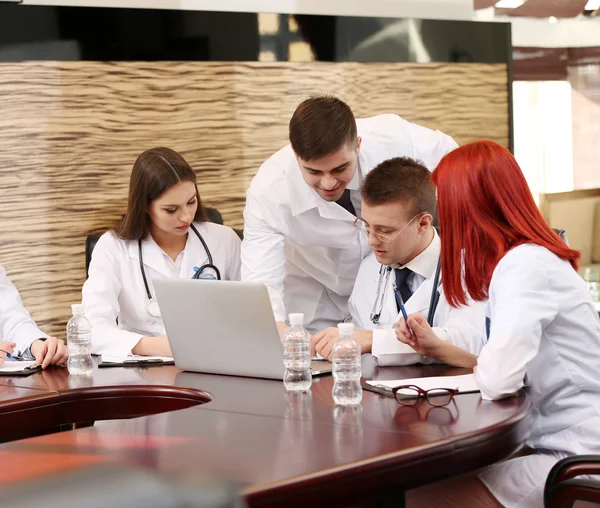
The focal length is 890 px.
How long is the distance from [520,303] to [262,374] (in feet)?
2.47

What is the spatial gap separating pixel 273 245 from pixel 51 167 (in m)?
1.37

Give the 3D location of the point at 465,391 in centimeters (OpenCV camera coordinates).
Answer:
(40, 33, 215)

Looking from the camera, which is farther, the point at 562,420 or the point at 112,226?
the point at 112,226

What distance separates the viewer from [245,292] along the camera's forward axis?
230 cm

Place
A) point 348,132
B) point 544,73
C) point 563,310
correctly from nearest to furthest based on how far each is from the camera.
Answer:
point 563,310, point 348,132, point 544,73

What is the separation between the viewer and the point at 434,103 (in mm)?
5145

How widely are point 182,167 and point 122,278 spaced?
48 cm

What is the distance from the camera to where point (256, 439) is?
5.81 feet

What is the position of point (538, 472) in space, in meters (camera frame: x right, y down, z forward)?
(0.54, 0.50, 2.02)

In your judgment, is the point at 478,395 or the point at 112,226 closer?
the point at 478,395

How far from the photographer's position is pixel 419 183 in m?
2.89

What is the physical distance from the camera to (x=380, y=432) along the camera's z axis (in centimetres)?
180

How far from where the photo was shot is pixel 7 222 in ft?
13.3

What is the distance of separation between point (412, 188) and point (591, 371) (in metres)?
0.96

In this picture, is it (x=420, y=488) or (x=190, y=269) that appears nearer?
(x=420, y=488)

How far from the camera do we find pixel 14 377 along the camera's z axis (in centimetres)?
257

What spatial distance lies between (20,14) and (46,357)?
199 centimetres

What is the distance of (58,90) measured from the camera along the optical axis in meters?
4.13

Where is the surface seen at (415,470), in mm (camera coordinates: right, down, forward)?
(215, 403, 1649)

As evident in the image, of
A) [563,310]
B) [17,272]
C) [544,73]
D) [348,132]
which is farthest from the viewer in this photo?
[544,73]

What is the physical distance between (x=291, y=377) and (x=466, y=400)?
451mm

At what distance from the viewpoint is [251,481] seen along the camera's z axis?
147 cm
